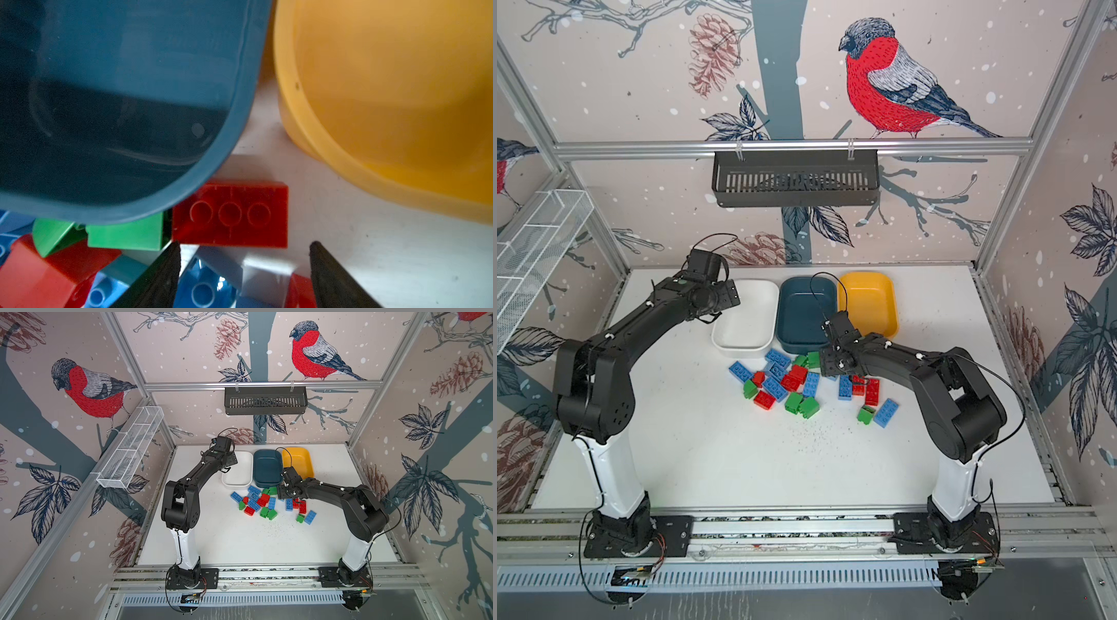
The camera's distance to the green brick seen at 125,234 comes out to 87 millimetres.
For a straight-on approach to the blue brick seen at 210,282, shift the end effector 19 millimetres left and 20 millimetres down.
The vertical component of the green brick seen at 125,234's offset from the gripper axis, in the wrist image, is 13 millimetres up.
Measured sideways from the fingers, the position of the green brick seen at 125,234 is 60 millimetres left.
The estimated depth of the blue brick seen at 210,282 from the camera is 99 millimetres.
